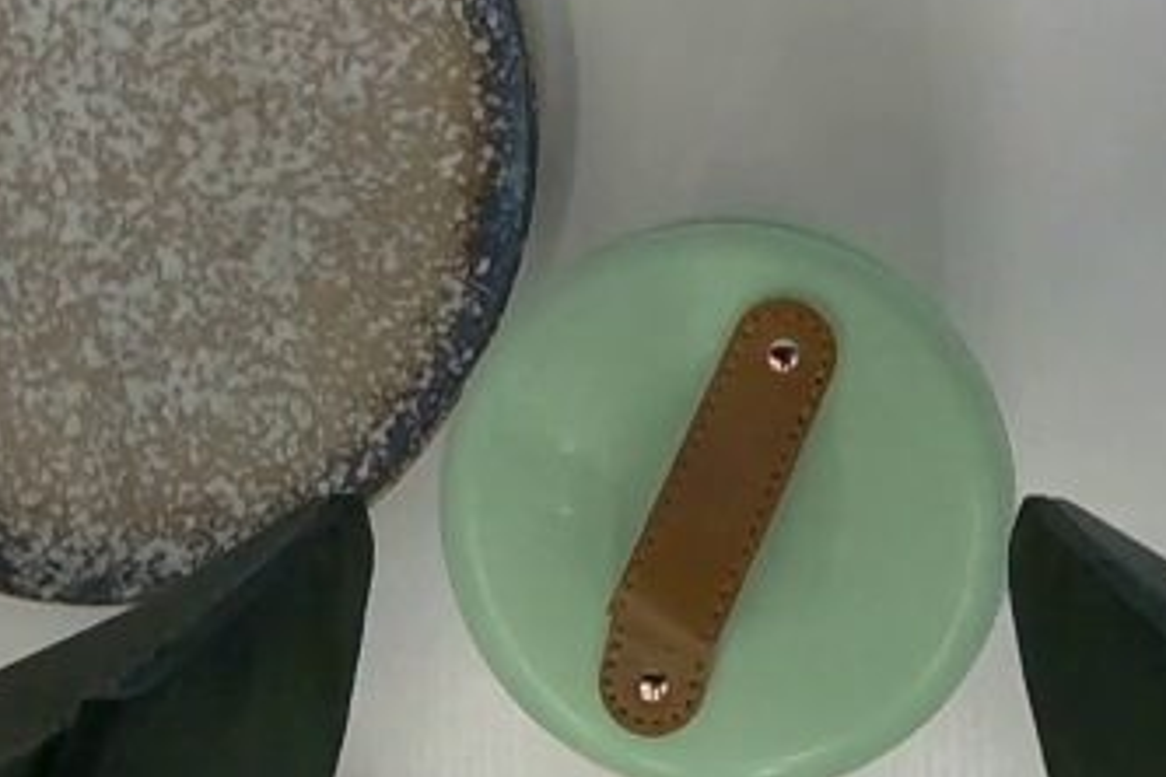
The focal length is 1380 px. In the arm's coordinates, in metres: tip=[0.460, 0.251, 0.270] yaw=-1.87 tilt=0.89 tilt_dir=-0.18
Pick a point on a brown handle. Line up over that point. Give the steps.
Brown handle: pixel (681, 582)
Going straight down, the gripper lands at: (760, 469)
Offset right in the image ≈ -0.013 m
Offset up in the image ≈ -0.018 m
Image right, in the arm's axes = (cos(yaw), sin(yaw)) = (cos(-1.87), sin(-1.87)) = (-0.295, -0.956)
Image up, in the arm's axes = (-sin(yaw), cos(yaw)) = (0.956, -0.295)
Move = offset right · image right + offset up · image up = -0.013 · (-0.295, -0.956) + (-0.018) · (0.956, -0.295) = (-0.013, 0.018) m
New position = tip + move = (0.460, 0.251) + (-0.013, 0.018) = (0.447, 0.269) m
Distance to move = √((-0.013)² + 0.018²) = 0.022 m
Lined up before moving (within 0.02 m)? 0.022 ≥ 0.02, so no
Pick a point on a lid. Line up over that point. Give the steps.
Lid: pixel (870, 596)
Going straight down, the gripper lands at: (760, 469)
Offset right in the image ≈ 0.018 m
Offset up in the image ≈ -0.023 m
Image right, in the arm's axes = (cos(yaw), sin(yaw)) = (cos(-1.87), sin(-1.87)) = (-0.295, -0.956)
Image up, in the arm's axes = (-sin(yaw), cos(yaw)) = (0.956, -0.295)
Move = offset right · image right + offset up · image up = 0.018 · (-0.295, -0.956) + (-0.023) · (0.956, -0.295) = (-0.027, -0.010) m
New position = tip + move = (0.460, 0.251) + (-0.027, -0.010) = (0.433, 0.241) m
Distance to move = √((-0.027)² + (-0.010)²) = 0.029 m
Lined up before moving (within 0.02 m)? 0.029 ≥ 0.02, so no
